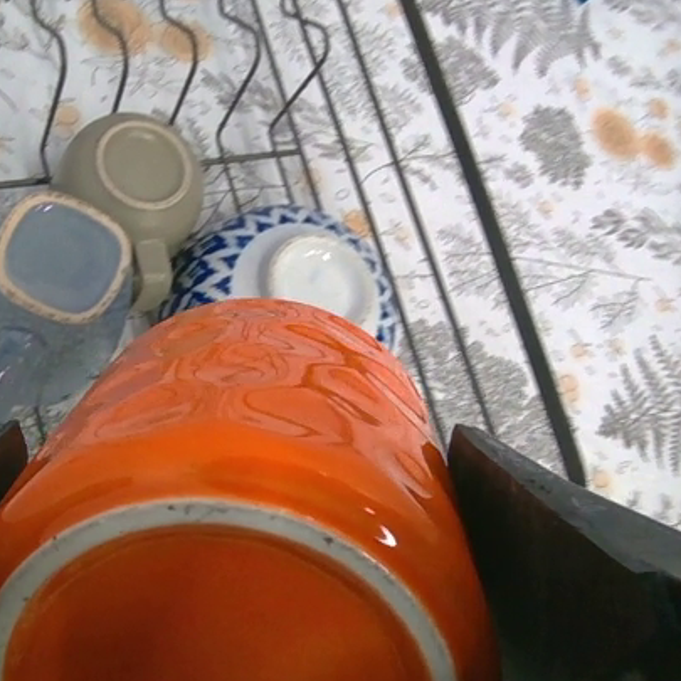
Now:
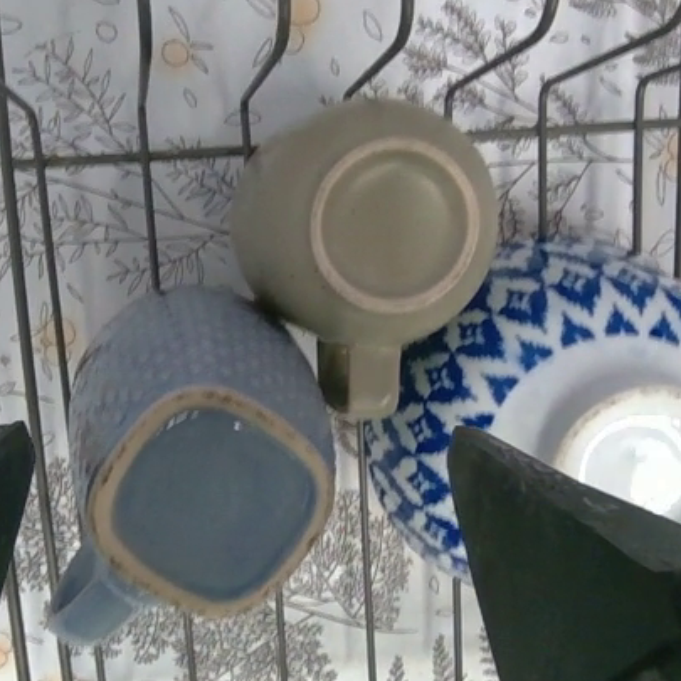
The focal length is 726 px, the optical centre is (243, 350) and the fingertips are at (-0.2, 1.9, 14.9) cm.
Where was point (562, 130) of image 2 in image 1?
[235, 159]
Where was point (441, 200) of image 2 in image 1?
[166, 150]
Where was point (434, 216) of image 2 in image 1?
[165, 158]
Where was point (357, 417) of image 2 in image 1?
[149, 296]
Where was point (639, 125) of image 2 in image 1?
[277, 157]
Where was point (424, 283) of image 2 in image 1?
[168, 193]
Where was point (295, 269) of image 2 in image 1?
[93, 194]
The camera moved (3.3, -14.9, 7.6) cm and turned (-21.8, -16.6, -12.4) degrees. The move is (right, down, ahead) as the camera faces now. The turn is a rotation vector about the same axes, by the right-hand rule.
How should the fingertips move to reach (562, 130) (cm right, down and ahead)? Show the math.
Same point in image 1: (235, 159)
Lens distortion: small
With the camera's turn undone = (235, 159) rotated by (21.8, 16.6, 12.4) degrees = (563, -179)
Disparity in y = -179 - 130 = -309 px
Pixels from centre = -179 - 350 = -529 px
Depth = (focal length * move down - pixels from centre * move ahead) / disparity = (726 * (-14.9) - (-529) * 7.6) / (-309) = (-10817.4 - (-4020.4)) / (-309) = -6797 / (-309) = 22.0 cm
Right of the camera = (x - centre x) * depth / focal length = (562 - 243) * 22.0 / 726 = 9.7 cm
Down from the camera = (y - centre y) * depth / focal length = (130 - 350) * 22.0 / 726 = -6.7 cm
Offset = (right, down, depth) - fingertips = (9.7, -6.7, 22.0) - (-0.2, 1.9, 14.9) = (9.9, -8.6, 7.1) cm
Between the fingers? no
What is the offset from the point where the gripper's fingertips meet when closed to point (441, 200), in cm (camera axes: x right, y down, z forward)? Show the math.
Same point in image 1: (166, 150)
Lens distortion: small
With the camera's turn undone = (166, 150) rotated by (21.8, 16.6, 12.4) degrees = (477, -200)
Disparity in y = -200 - 200 = -400 px
Pixels from centre = -200 - 350 = -550 px
Depth = (focal length * move down - pixels from centre * move ahead) / disparity = (726 * (-14.9) - (-550) * 7.6) / (-400) = (-10817.4 - (-4180)) / (-400) = -6637.4 / (-400) = 16.6 cm
Right of the camera = (x - centre x) * depth / focal length = (441 - 243) * 16.6 / 726 = 4.5 cm
Down from the camera = (y - centre y) * depth / focal length = (200 - 350) * 16.6 / 726 = -3.4 cm
Offset = (right, down, depth) - fingertips = (4.5, -3.4, 16.6) - (-0.2, 1.9, 14.9) = (4.7, -5.3, 1.7) cm
Between the fingers? no
